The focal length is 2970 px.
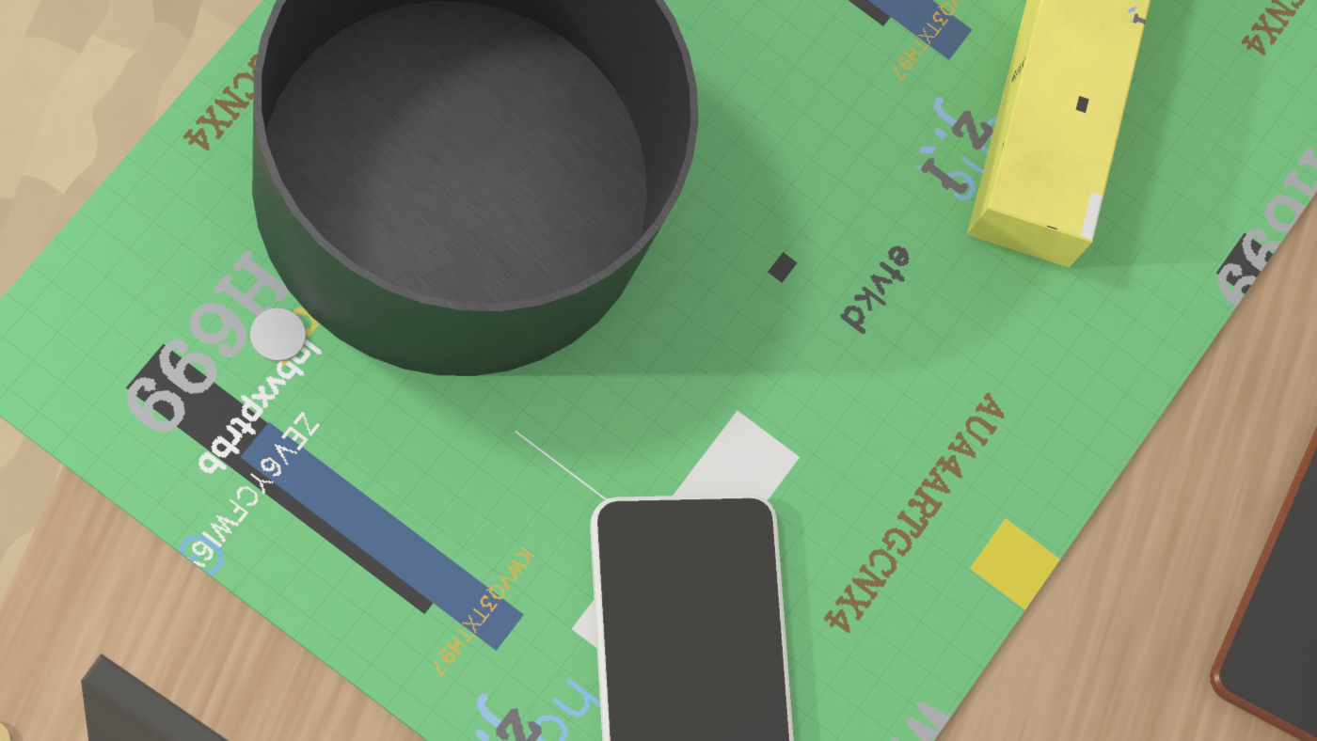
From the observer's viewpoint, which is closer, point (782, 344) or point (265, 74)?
point (265, 74)

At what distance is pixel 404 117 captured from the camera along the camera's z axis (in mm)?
1218

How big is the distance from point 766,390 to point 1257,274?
0.730 feet

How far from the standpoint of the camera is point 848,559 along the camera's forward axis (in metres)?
1.199

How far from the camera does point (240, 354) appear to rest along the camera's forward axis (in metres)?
1.183

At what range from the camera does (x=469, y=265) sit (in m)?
1.204

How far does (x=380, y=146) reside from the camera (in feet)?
3.979

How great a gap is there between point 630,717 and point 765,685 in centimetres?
5.5

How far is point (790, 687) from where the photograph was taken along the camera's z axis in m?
1.180

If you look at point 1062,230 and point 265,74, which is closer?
point 265,74

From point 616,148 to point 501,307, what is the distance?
147 mm

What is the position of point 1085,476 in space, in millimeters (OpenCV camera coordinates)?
(176, 44, 1226)

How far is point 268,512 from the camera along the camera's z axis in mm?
1166

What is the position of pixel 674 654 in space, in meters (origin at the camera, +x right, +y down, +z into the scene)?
(0.006, 0.112, 1.168)

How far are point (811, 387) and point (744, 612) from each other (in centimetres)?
10.2

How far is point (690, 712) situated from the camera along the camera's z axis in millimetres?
1162

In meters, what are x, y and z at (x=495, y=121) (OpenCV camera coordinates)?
(-0.067, -0.103, 1.224)

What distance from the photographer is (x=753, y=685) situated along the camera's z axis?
46.04 inches

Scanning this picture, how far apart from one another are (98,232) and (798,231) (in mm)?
286

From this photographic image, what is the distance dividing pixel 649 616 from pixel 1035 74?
28.0 cm
